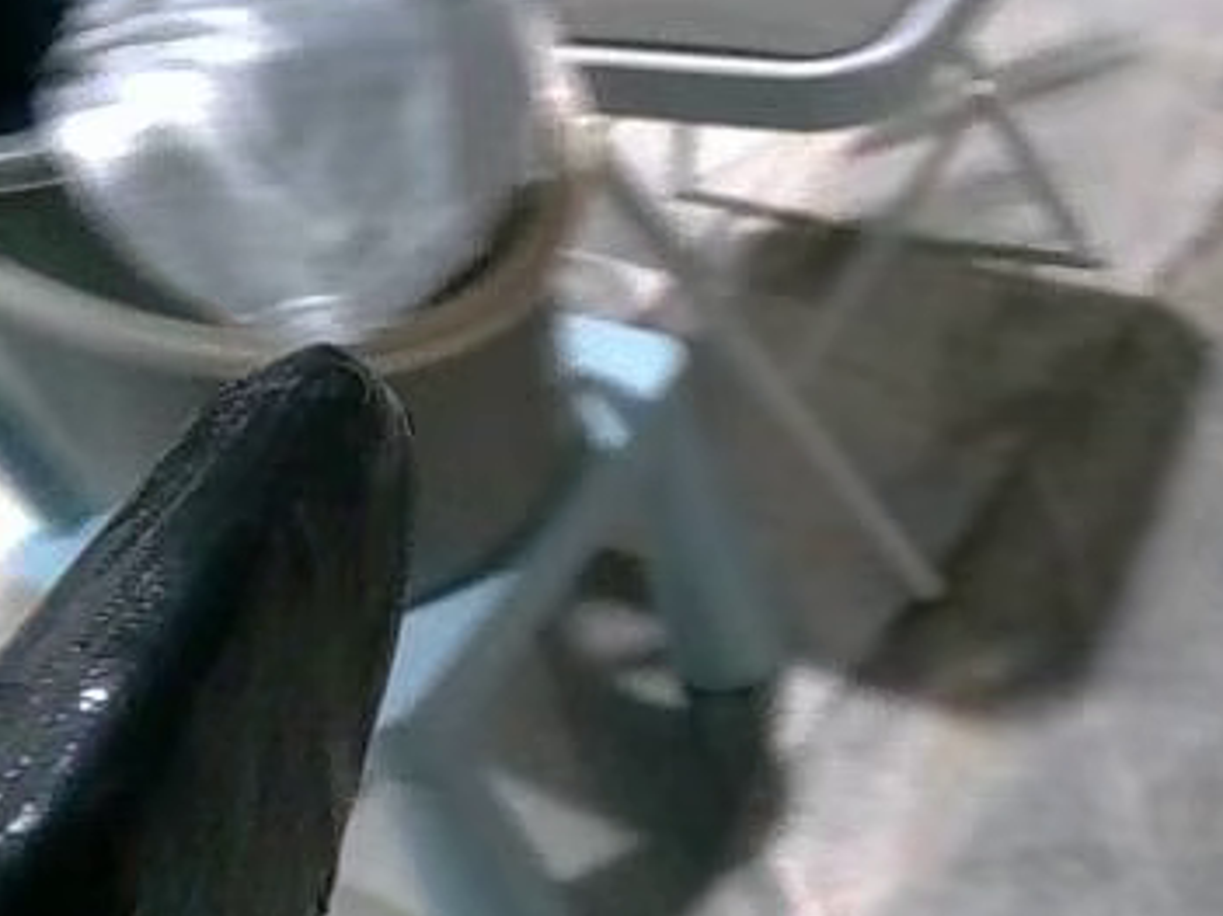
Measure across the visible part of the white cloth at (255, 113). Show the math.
Physical size ≈ 16.6 cm
Opposite edges: (40, 95), (526, 137)
Size in the image = √((526 − 40)² + (137 − 95)²) = 488 px
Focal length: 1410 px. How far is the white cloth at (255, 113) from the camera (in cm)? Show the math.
Depth = focal length × physical size / size in the image = 1410 × 16.6 / 488 = 48.0 cm
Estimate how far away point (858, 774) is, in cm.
94.6
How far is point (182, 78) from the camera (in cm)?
46.2
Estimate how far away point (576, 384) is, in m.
0.824
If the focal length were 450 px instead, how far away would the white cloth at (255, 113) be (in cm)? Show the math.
Depth = focal length × physical size / size in the image = 450 × 16.6 / 488 = 15.3 cm
